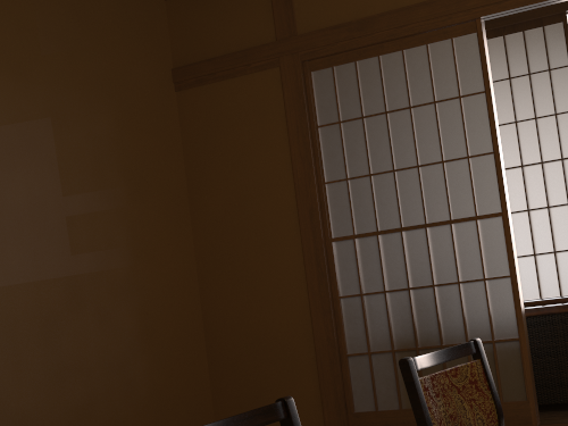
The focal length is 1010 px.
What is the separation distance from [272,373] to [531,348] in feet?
4.44

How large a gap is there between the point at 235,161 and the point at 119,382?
1.30m

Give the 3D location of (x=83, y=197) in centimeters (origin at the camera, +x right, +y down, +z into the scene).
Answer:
(-94, -8, 491)

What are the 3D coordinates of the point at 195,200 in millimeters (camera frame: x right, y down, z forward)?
(-475, -69, 5573)

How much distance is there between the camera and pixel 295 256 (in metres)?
5.24

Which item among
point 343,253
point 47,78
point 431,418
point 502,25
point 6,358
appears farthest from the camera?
point 343,253

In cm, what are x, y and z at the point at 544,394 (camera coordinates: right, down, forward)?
(129, 90, 489)

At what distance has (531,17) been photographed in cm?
627

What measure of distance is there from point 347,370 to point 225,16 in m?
2.00

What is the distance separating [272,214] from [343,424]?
1.14m

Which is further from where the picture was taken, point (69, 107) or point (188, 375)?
point (188, 375)

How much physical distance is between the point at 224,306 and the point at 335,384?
30.7 inches

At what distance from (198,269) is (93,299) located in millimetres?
828

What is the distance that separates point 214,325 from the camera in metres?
5.51

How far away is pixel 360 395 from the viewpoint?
832 cm

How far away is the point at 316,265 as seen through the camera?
517cm

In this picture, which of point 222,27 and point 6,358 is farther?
point 222,27

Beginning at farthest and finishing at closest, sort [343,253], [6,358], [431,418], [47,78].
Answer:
[343,253]
[47,78]
[6,358]
[431,418]

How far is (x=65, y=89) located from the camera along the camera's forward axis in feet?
16.1

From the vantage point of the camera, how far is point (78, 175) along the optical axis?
490 centimetres

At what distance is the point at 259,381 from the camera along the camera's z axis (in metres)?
5.36

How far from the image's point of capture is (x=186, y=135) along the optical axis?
5.60 meters

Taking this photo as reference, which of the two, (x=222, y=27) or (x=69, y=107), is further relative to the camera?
(x=222, y=27)
